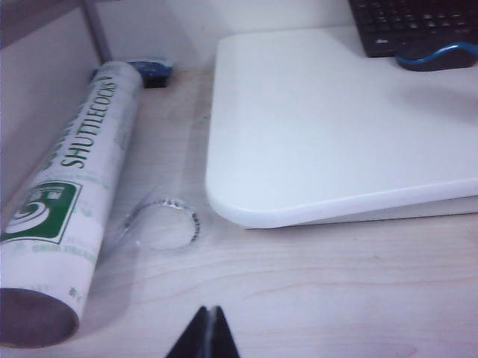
| forward end effector travel left to the mouse | 363 mm. |
| TCP lateral offset to the mouse | Right: 229 mm. |
